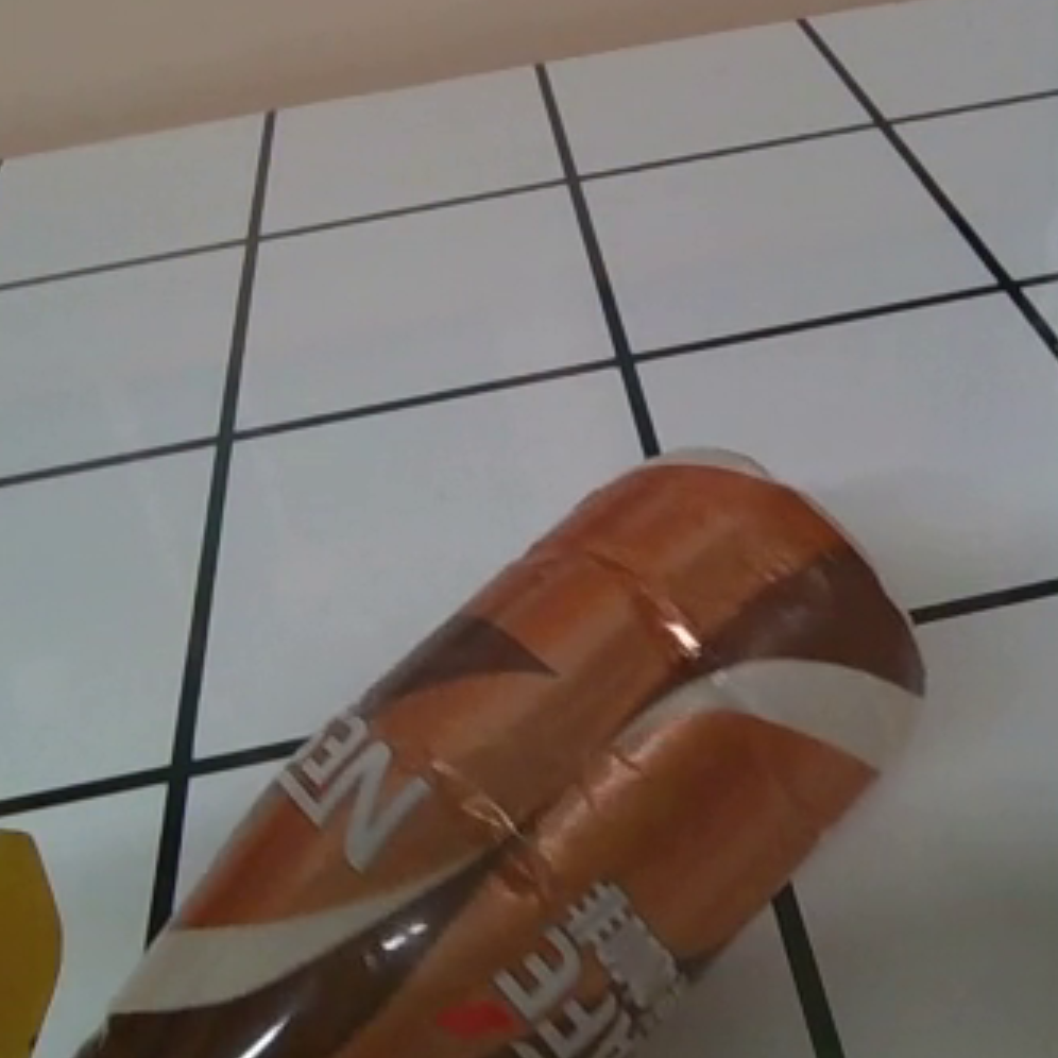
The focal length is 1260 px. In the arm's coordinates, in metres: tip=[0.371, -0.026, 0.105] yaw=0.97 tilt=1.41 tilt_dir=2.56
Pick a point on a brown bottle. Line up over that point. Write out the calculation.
Brown bottle: pixel (546, 862)
Where the gripper would land: below the picture
Offset right in the picture ≈ -0.019 m
Offset up in the picture ≈ 0.034 m
Picture right, in the arm's axes = (cos(yaw), sin(yaw)) = (cos(0.97), sin(0.97)) = (0.565, 0.825)
Picture up, in the arm's axes = (-sin(yaw), cos(yaw)) = (-0.825, 0.565)
Move = offset right * picture right + offset up * picture up = -0.019 * (0.565, 0.825) + 0.034 * (-0.825, 0.565) = (-0.039, 0.004) m
Target = tip + move = (0.371, -0.026) + (-0.039, 0.004) = (0.332, -0.022) m
Distance to move = sqrt((-0.039)^2 + 0.004^2) = 0.039 m
Lined up already (within 0.02 m)? 0.039 >= 0.02, so no
